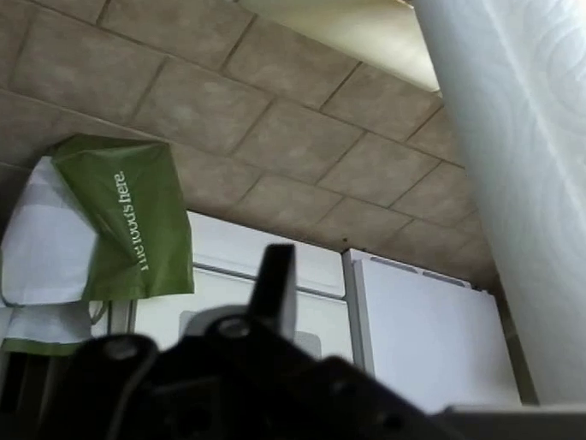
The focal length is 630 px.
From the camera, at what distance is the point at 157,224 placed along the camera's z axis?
1.72 metres

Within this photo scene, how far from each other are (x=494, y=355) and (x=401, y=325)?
18.86 inches

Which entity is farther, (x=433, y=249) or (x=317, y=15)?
(x=433, y=249)

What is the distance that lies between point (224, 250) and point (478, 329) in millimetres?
1127

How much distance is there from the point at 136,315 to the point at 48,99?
63.3 cm

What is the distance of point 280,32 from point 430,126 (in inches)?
22.65

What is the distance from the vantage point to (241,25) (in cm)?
153.5

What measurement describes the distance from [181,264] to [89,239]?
0.832ft

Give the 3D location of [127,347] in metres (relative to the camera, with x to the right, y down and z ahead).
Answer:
(-0.028, 0.022, 0.110)

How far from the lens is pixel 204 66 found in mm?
1641

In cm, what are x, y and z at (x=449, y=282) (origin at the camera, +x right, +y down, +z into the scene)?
(66.2, 26.2, 261.1)

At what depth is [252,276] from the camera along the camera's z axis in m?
2.12

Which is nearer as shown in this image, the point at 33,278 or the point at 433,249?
the point at 33,278

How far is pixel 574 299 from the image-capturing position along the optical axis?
7.01 inches

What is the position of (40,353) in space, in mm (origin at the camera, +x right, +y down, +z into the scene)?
(-727, 387, 1907)

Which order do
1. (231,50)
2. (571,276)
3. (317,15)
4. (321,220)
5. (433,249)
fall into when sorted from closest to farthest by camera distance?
(571,276) → (317,15) → (231,50) → (321,220) → (433,249)

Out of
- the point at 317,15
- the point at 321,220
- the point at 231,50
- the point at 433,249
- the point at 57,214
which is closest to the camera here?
the point at 317,15

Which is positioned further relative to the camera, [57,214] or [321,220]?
[321,220]

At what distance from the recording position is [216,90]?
1.71m

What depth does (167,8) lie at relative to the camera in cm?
149.1

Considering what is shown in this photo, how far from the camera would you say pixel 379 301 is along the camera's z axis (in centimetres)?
230.3

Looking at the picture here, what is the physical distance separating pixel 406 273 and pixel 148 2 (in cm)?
146.2

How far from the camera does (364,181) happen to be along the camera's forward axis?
82.09 inches
